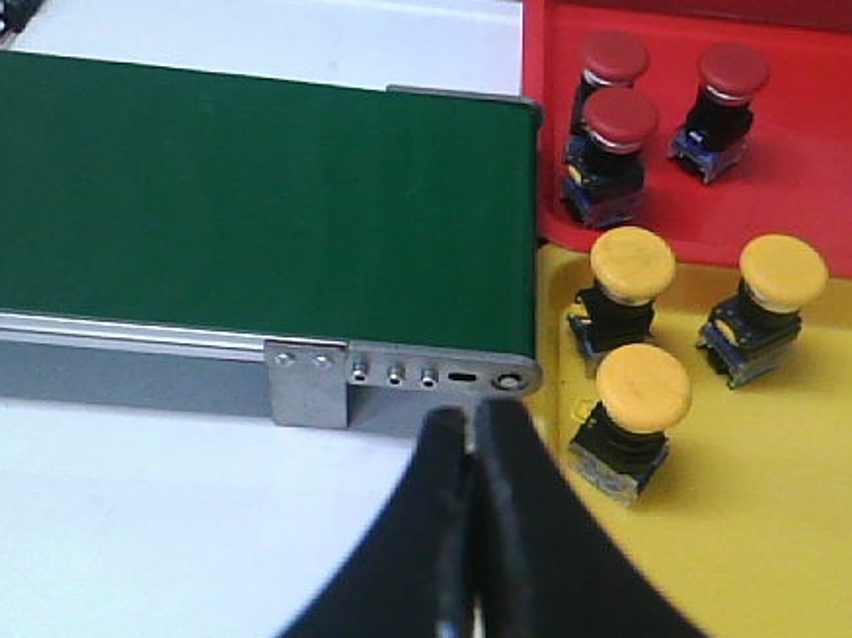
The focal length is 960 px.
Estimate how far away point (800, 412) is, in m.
0.465
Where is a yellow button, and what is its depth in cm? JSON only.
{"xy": [642, 381], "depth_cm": 38.2}
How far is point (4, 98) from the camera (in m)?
0.455
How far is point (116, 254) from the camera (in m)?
0.405
